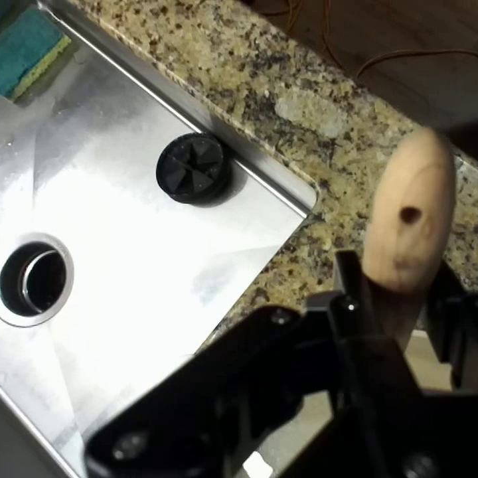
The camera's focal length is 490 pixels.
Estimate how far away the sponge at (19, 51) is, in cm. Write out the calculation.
Physical size ≈ 7.5 cm
Opposite edges: (0, 33), (42, 73)
Apparent size = sqrt((42 - 0)^2 + (73 - 33)^2) = 58 px
Distance from the camera = focal length * physical size / apparent size = 490 * 7.5 / 58 = 63.4 cm
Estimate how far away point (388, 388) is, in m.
0.090
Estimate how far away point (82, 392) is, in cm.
54.4
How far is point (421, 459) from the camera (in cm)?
7.0
